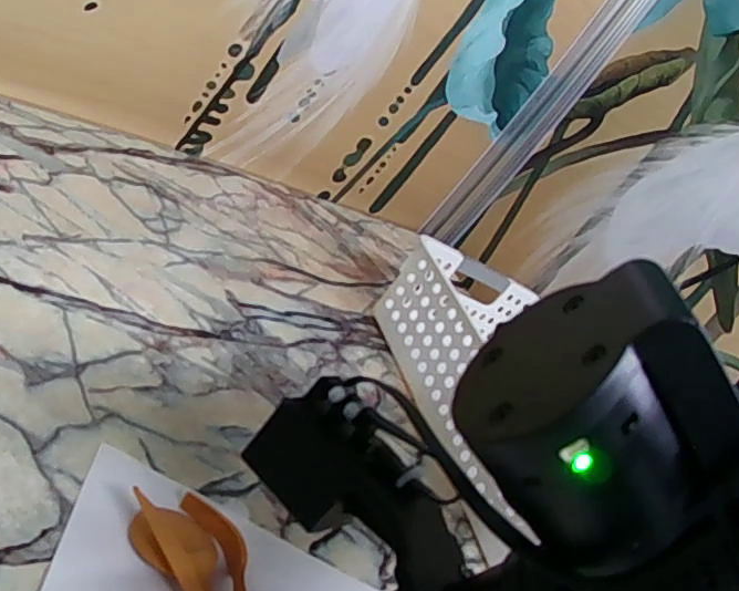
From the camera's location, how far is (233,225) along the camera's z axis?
1.999 feet

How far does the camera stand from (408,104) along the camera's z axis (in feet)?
2.66

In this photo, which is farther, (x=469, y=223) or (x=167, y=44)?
(x=469, y=223)

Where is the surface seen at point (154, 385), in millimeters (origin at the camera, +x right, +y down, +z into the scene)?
(-119, 50, 400)

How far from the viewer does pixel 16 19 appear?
0.50 m

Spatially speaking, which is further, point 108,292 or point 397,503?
point 108,292

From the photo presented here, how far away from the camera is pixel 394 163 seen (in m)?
0.87

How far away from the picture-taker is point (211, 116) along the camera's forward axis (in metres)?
0.68

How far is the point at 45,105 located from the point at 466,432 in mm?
526

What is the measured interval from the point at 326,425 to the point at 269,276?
33.9 centimetres

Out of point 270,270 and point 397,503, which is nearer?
point 397,503

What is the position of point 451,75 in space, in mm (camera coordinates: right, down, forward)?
(101, -245, 811)

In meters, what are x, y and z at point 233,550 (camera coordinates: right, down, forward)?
(-0.061, 0.122, 0.335)

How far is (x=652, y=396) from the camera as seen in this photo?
0.17 m

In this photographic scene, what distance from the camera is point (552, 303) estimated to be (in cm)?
20.3

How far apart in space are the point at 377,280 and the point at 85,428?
0.42m

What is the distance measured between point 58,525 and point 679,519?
0.819ft

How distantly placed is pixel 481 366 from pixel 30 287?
0.29 m

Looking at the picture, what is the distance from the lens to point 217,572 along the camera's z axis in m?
0.33

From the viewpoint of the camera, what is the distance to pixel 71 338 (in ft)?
1.25

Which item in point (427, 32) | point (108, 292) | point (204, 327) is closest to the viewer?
point (108, 292)

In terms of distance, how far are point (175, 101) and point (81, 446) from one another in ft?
1.33

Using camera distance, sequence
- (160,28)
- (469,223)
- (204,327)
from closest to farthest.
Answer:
(204,327) < (160,28) < (469,223)
